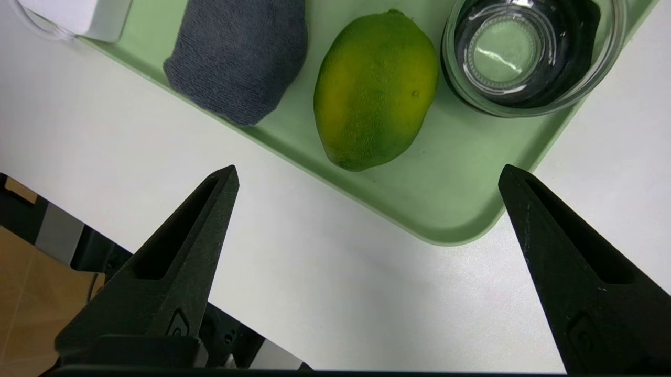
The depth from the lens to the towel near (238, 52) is 7.2 inches.
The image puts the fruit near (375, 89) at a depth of 6.3 inches.
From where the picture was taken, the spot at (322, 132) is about 7.1 inches away.
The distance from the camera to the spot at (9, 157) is 10.8 inches.
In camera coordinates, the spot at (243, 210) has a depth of 10.1 inches.
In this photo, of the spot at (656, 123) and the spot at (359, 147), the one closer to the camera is the spot at (359, 147).
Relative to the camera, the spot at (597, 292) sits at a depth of 3.0 inches.
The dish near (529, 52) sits 7.8 inches from the camera.
